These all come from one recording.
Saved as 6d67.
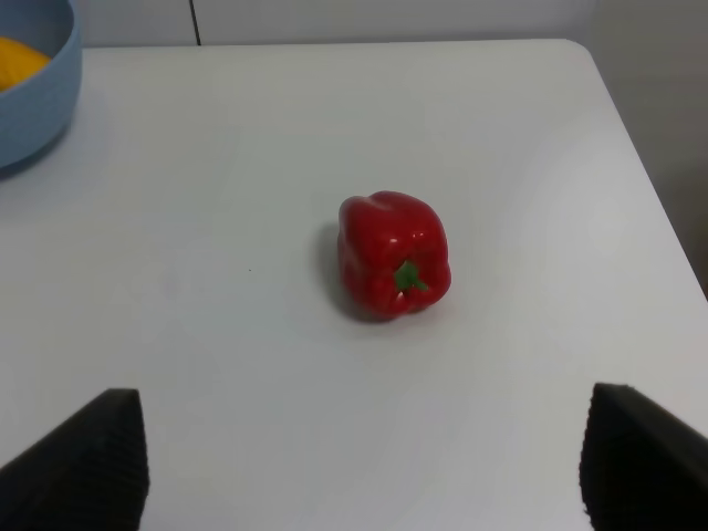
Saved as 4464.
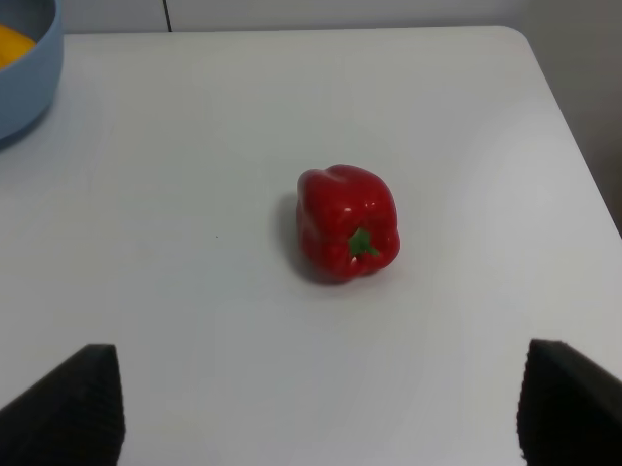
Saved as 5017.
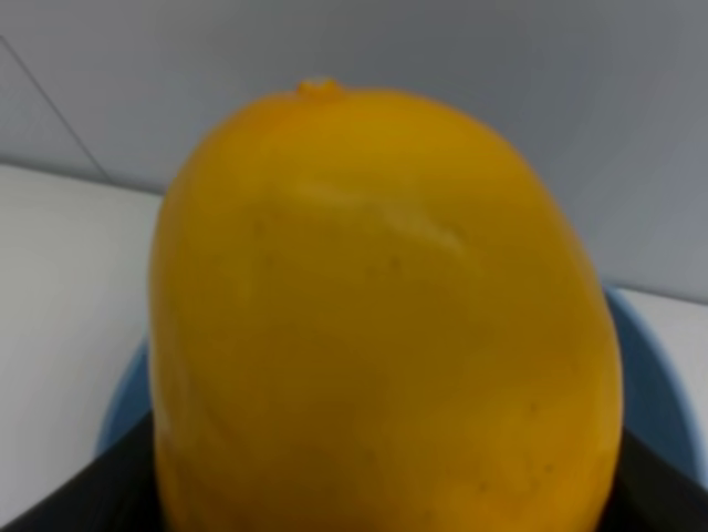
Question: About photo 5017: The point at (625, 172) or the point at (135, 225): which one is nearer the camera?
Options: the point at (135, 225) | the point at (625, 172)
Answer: the point at (625, 172)

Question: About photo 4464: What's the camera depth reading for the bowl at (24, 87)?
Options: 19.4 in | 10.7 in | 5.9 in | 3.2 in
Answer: 19.4 in

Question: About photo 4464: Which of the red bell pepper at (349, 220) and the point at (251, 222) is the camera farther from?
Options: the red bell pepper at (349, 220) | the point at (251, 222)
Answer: the point at (251, 222)

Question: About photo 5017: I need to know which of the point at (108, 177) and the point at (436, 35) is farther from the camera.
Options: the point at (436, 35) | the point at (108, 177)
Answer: the point at (108, 177)

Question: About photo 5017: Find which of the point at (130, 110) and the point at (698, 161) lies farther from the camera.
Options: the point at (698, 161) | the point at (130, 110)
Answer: the point at (130, 110)

